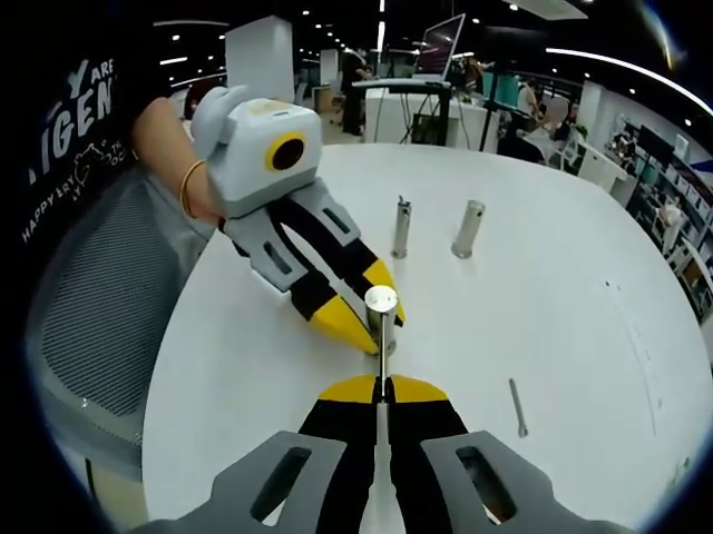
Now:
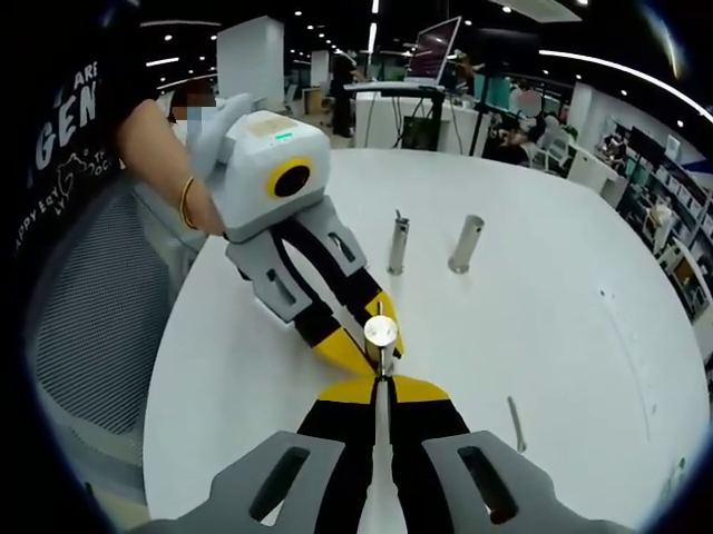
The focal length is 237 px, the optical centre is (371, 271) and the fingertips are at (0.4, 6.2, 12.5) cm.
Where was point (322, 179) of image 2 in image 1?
[315, 157]
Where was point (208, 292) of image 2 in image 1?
[215, 278]
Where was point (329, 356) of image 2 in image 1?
[326, 323]
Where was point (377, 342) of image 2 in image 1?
[378, 309]
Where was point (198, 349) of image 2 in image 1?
[203, 333]
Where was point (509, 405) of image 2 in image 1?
[510, 387]
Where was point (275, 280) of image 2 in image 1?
[272, 253]
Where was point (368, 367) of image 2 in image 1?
[368, 337]
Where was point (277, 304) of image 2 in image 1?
[274, 274]
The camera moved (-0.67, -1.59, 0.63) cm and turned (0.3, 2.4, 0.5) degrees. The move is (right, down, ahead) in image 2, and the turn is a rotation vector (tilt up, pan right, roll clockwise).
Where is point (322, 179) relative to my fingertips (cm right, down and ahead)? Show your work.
Match in image 1: (315, 157)
Lens distortion: too large to triangulate
Depth by eye ≈ 13.3 cm
Right of the camera ≈ -3.0 cm
Down from the camera ≈ -5.6 cm
Offset = (right, down, depth) − fingertips = (-3.0, -5.6, 13.3) − (0.4, 6.2, 12.5) = (-3.4, -11.8, 0.8) cm
Would closing now pinch that exact spot? no
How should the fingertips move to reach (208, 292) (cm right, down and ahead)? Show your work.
Match in image 1: (215, 278)
Lens distortion: too large to triangulate
Depth by eye ≈ 21.5 cm
Right of the camera ≈ -17.9 cm
Down from the camera ≈ 2.2 cm
Offset = (right, down, depth) − fingertips = (-17.9, 2.2, 21.5) − (0.4, 6.2, 12.5) = (-18.3, -4.0, 9.0) cm
Would closing now pinch that exact spot? no
